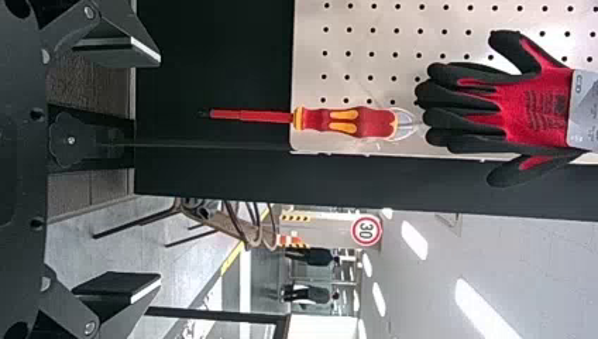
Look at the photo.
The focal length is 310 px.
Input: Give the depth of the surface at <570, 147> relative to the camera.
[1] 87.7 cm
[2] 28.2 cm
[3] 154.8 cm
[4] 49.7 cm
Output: 2
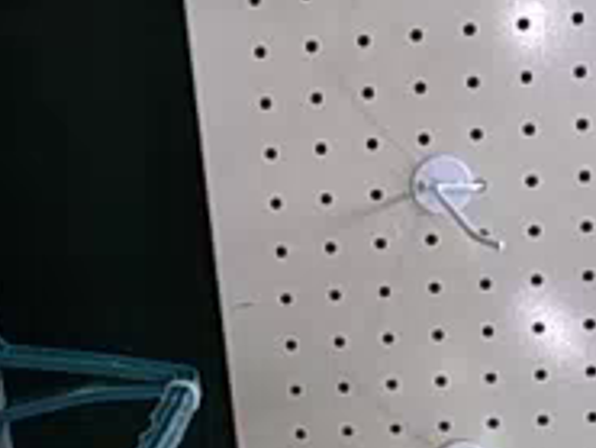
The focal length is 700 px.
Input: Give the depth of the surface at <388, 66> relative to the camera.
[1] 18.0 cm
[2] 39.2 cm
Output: 2
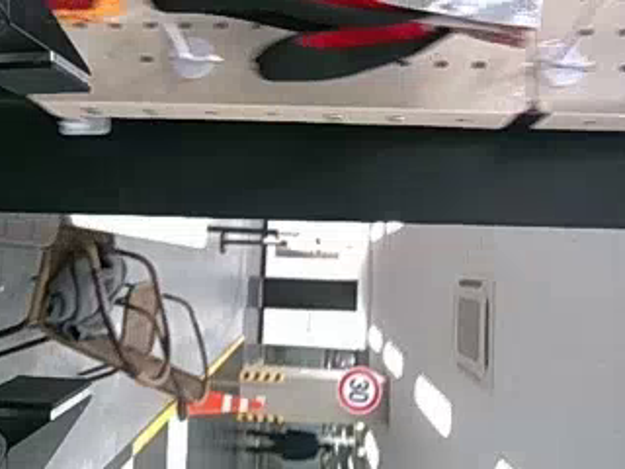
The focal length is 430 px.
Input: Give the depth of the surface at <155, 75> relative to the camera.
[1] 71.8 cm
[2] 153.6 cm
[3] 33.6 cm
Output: 3
